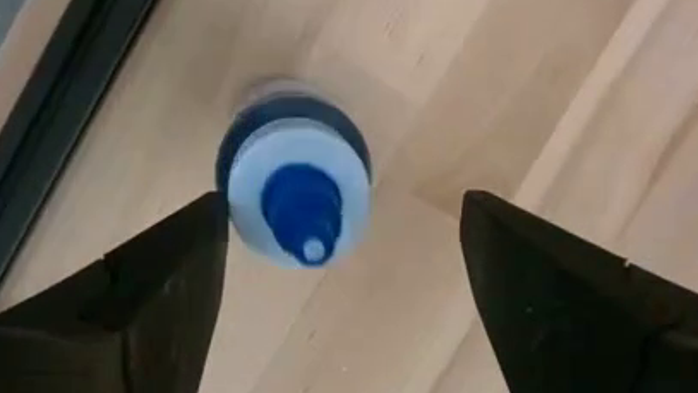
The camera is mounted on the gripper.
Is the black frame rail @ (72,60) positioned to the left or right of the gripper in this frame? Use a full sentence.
With the gripper as reference, the black frame rail @ (72,60) sits to the left.
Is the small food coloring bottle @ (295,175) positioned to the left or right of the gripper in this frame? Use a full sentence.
With the gripper as reference, the small food coloring bottle @ (295,175) sits to the left.
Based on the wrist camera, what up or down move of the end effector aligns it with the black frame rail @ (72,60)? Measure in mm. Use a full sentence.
The vertical component of the black frame rail @ (72,60)'s offset from the gripper axis, in the wrist image, is 14 millimeters up.
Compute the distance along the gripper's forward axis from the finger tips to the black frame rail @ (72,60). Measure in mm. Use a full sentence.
For the fingertips to be even with the black frame rail @ (72,60), the arm must advance 68 millimeters.
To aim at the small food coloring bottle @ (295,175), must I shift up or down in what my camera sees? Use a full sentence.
Seen from the hand camera, aiming at the small food coloring bottle @ (295,175) calls for a shift up.
